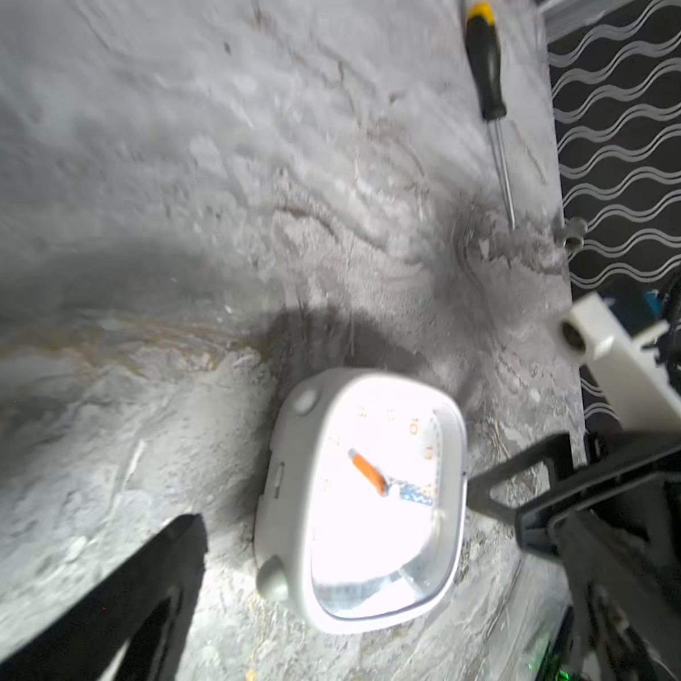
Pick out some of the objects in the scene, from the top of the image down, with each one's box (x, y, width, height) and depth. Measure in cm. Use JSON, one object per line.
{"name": "black yellow screwdriver", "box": [465, 2, 51, 228], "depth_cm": 33.4}
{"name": "white alarm clock", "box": [254, 369, 213, 264], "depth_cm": 15.3}

